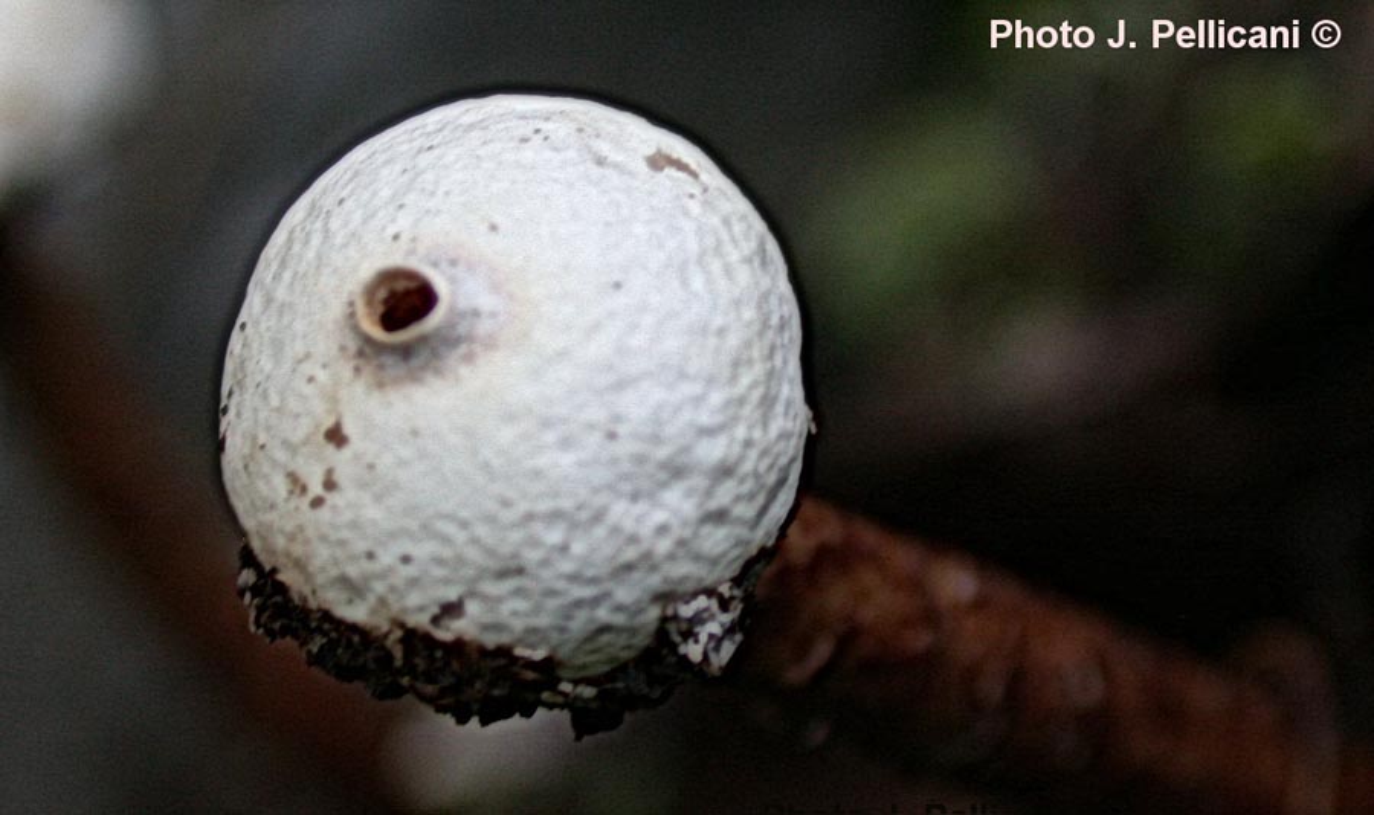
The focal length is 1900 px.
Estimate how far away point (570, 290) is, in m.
0.032
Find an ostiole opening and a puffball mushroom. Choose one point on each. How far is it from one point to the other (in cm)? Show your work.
Ostiole opening: pixel (400, 304), depth ≈ 3.2 cm
Puffball mushroom: pixel (513, 411), depth ≈ 3.1 cm
Gap in the image plane ≈ 0.3 cm
Depth gap = 3.2 − 3.1 = 0.1 cm
Total distance = √(gap in the image plane² + depth gap²) = √(0.3² + 0.1²) = 0.3 cm
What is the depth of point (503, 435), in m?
0.031
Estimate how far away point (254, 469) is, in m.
0.033
